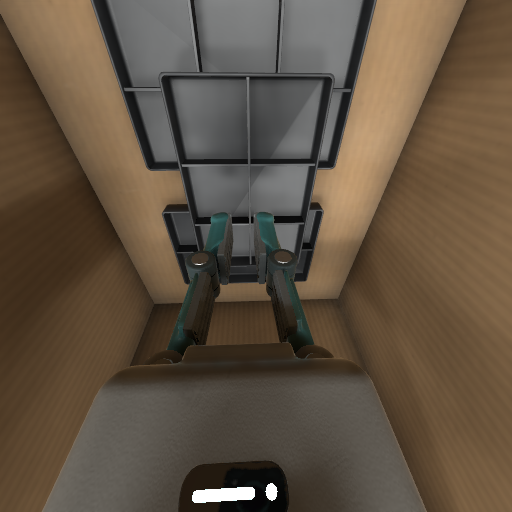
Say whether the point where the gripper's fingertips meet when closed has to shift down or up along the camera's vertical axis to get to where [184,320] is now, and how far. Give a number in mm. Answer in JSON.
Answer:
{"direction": "down", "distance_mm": 35}

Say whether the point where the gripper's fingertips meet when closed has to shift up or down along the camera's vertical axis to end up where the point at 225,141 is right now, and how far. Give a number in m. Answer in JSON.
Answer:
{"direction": "up", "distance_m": 0.082}

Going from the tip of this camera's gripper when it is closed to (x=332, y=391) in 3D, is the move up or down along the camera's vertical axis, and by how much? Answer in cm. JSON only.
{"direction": "down", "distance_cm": 4.3}

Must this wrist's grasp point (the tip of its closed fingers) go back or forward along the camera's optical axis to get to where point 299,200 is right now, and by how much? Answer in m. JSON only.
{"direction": "forward", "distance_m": 0.068}

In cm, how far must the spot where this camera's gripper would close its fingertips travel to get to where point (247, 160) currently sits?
7.9

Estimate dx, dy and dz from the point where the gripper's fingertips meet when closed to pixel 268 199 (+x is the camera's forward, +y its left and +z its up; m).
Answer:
(0.066, -0.021, 0.045)

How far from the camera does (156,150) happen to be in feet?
0.61

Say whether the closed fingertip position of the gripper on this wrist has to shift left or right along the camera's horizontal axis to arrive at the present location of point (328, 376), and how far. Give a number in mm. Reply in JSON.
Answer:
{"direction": "right", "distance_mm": 26}

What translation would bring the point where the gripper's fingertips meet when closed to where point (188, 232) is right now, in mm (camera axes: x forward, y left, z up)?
(109, 72, 17)

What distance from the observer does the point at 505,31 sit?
0.377 ft

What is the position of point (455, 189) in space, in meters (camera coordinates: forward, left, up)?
(0.144, -0.140, 0.047)

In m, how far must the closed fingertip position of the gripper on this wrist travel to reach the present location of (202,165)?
0.08

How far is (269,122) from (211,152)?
0.171ft

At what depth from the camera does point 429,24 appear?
14.2 cm

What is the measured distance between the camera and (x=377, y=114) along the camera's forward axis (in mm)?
175

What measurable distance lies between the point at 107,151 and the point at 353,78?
0.21m

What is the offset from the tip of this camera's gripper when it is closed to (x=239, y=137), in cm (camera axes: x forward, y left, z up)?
(3.0, 0.5, 8.4)

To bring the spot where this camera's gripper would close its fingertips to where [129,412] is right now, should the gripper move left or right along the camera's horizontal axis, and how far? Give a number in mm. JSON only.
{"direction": "left", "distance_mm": 19}

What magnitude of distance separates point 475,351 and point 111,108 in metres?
0.32

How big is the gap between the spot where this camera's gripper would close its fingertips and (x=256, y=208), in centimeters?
8.1
